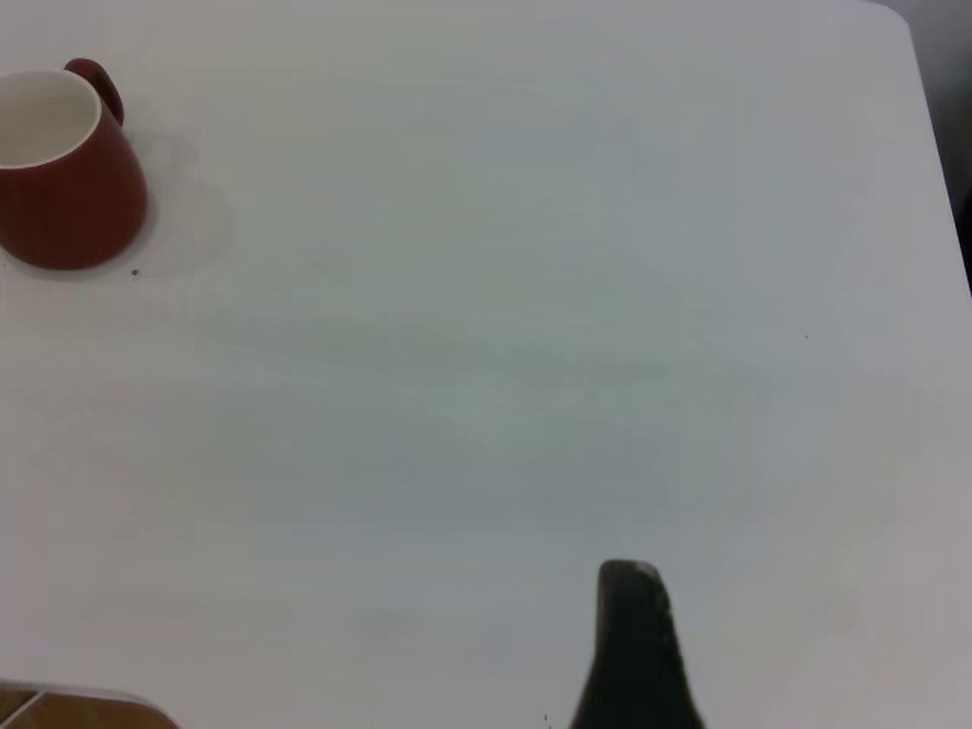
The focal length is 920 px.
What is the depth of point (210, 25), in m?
0.674
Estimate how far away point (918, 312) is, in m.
0.568
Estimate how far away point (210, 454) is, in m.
0.506
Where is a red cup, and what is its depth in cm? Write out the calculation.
Location: (69, 190)
Endpoints: (73, 59), (73, 269)
Size in the image = 269 - 59 = 210 px
Physical size ≈ 12.4 cm
Depth = focal length * physical size / size in the image = 920 * 12.4 / 210 = 54.3 cm
